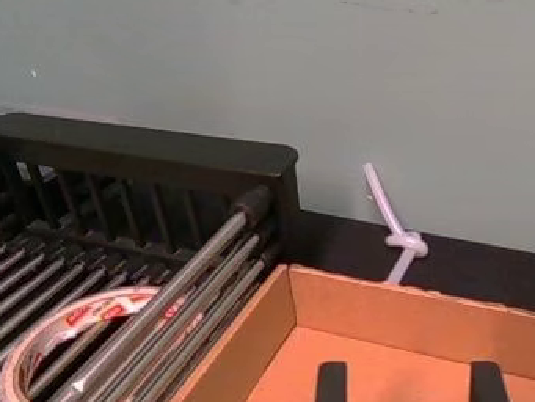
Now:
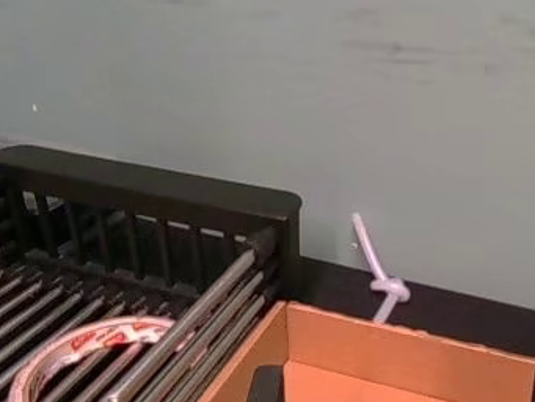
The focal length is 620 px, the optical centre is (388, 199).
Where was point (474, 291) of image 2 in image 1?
[499, 242]
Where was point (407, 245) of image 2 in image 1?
[424, 196]
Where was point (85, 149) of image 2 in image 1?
[88, 114]
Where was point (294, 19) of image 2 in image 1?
out of view
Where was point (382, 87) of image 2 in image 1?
[383, 23]
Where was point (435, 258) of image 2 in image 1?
[455, 208]
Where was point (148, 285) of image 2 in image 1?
[150, 252]
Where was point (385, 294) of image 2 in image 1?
[401, 249]
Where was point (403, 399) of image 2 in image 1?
[419, 365]
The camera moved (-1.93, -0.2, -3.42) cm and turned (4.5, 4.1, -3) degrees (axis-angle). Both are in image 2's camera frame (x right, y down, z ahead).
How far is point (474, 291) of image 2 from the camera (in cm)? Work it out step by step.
In image 1: (499, 242)
Lens distortion: small
With the camera's turn undone = (499, 242) rotated by (-4.5, -4.1, 3) degrees = (451, 295)
Shift in x = 451 - 474 = -23 px
Pixels from centre = 451 - 388 = 63 px
Depth = (focal length * move right - pixels from centre * move ahead) / shift = (620 * (-1.93) - 63 * (-3.42)) / (-23) = (-1196.6 - (-215.46)) / (-23) = -981.14 / (-23) = 42.7 cm
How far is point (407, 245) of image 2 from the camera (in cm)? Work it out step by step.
In image 1: (424, 196)
Lens distortion: small
With the camera's turn undone = (424, 196) rotated by (-4.5, -4.1, 3) degrees = (378, 245)
Shift in x = 378 - 407 = -29 px
Pixels from centre = 378 - 388 = -10 px
Depth = (focal length * move right - pixels from centre * move ahead) / shift = (620 * (-1.93) - (-10) * (-3.42)) / (-29) = (-1196.6 - 34.2) / (-29) = -1230.8 / (-29) = 42.4 cm
